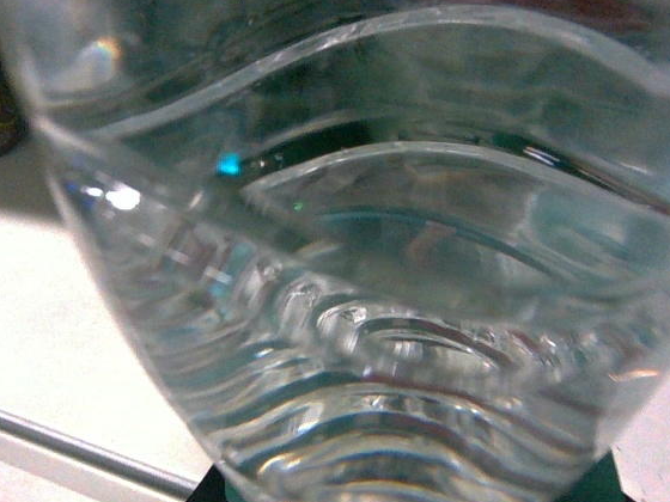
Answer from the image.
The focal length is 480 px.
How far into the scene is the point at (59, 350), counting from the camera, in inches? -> 9.1
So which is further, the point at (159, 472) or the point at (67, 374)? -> point at (67, 374)
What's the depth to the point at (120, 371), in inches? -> 8.6
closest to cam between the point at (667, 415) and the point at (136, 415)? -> point at (667, 415)
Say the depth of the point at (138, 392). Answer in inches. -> 8.3
